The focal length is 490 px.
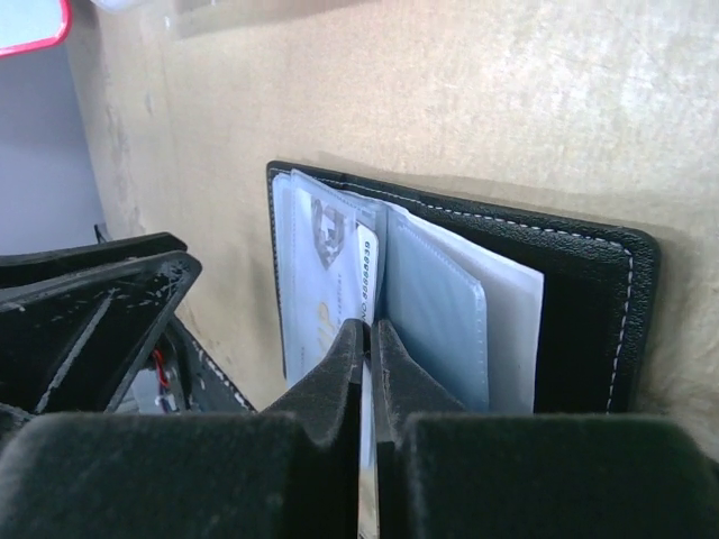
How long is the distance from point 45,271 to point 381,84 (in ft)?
0.55

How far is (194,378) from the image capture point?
1.366 ft

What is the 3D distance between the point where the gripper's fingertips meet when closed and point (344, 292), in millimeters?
14

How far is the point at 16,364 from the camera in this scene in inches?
7.04

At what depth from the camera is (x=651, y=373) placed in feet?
0.31

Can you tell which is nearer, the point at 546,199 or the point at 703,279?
the point at 703,279

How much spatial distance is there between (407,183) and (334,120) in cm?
4.0

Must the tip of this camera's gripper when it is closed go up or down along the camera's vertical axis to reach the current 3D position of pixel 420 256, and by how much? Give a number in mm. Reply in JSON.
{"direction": "up", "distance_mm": 21}

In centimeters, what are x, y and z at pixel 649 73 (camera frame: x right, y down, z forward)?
(5.0, -3.4, 8.2)

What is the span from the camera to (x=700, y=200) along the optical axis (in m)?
0.08

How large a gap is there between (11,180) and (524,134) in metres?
0.71

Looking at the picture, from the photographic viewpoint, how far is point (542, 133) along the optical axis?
0.10m

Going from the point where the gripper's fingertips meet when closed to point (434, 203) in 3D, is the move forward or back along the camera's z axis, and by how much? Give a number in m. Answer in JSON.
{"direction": "back", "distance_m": 0.024}

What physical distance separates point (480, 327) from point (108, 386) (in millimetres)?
158

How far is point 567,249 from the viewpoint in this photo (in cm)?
9.6

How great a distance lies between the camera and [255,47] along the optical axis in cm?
19.6

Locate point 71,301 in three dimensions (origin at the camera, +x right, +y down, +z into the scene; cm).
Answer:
(-10.9, 1.2, 18.5)

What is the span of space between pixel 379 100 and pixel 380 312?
2.43 inches

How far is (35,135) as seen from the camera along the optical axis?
2.042 feet

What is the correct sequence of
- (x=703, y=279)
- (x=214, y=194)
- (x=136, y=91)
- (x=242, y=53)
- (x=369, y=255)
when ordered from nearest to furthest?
(x=703, y=279) < (x=369, y=255) < (x=242, y=53) < (x=214, y=194) < (x=136, y=91)

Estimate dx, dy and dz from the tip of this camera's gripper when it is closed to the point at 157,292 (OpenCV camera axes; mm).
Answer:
(-85, -8, 52)

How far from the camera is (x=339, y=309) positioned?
0.526 ft

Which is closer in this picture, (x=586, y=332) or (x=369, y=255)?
(x=586, y=332)

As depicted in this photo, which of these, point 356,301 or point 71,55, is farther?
point 71,55

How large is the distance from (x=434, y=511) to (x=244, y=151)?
0.22m

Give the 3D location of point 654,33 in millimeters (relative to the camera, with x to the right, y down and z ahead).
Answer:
(49, -39, 80)

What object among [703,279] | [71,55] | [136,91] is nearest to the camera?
[703,279]
